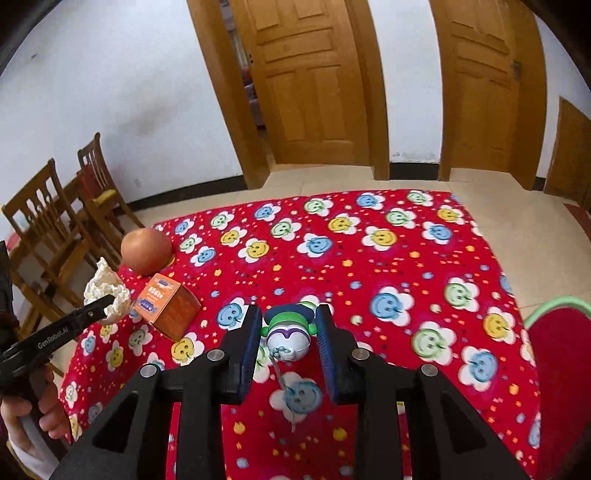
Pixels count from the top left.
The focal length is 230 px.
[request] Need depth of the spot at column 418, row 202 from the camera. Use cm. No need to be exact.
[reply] roughly 27 cm
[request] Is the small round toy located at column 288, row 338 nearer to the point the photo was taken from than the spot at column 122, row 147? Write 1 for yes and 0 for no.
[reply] 1
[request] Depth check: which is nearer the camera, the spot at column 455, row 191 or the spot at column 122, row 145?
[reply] the spot at column 455, row 191
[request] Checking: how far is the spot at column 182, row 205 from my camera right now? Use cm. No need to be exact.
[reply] roughly 171 cm
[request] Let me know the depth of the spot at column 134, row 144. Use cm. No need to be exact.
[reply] roughly 139 cm
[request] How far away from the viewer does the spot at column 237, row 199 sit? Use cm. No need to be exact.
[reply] roughly 154 cm
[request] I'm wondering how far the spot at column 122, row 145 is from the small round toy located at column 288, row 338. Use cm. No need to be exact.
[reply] roughly 214 cm
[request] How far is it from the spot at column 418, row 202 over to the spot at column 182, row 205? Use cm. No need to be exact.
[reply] roughly 182 cm
